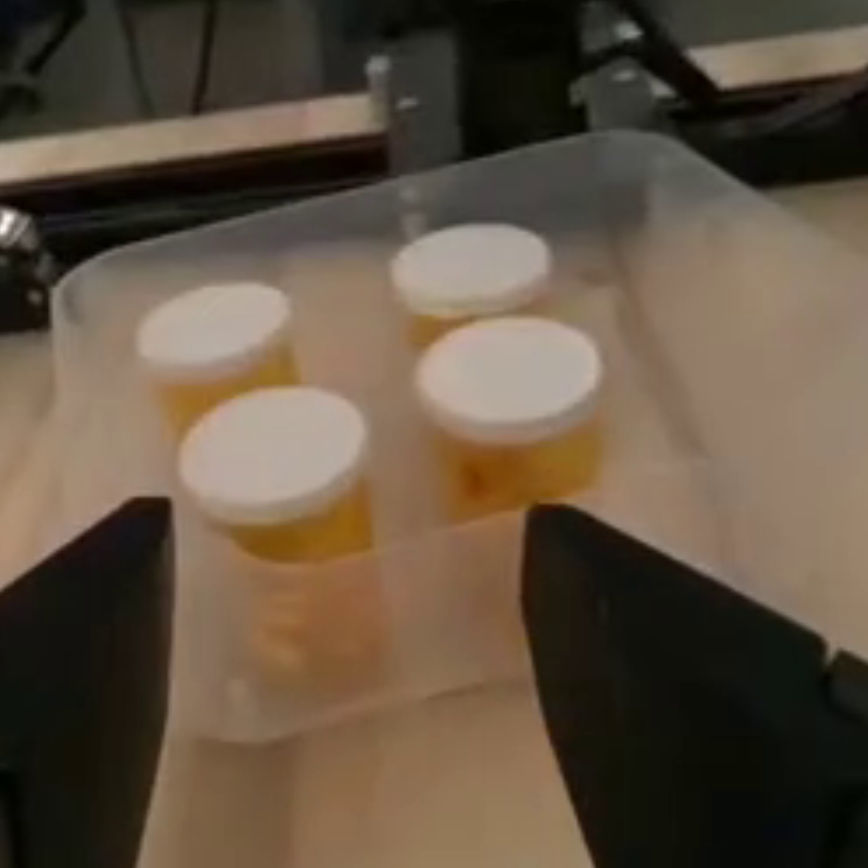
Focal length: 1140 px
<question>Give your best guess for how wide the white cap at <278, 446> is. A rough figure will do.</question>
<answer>4 centimetres</answer>
